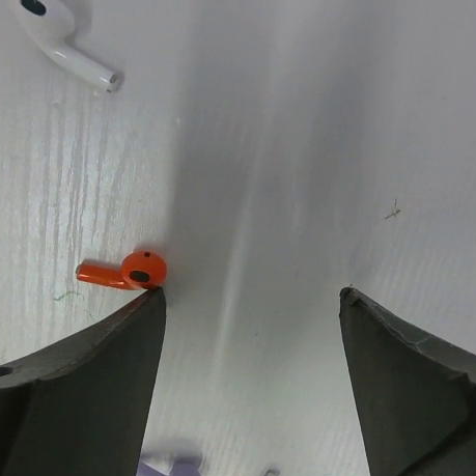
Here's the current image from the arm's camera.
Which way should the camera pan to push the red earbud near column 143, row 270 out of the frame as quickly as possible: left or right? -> right
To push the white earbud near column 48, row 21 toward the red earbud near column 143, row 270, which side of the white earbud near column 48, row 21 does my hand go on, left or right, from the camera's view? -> left
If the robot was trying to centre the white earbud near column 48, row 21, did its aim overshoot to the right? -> yes
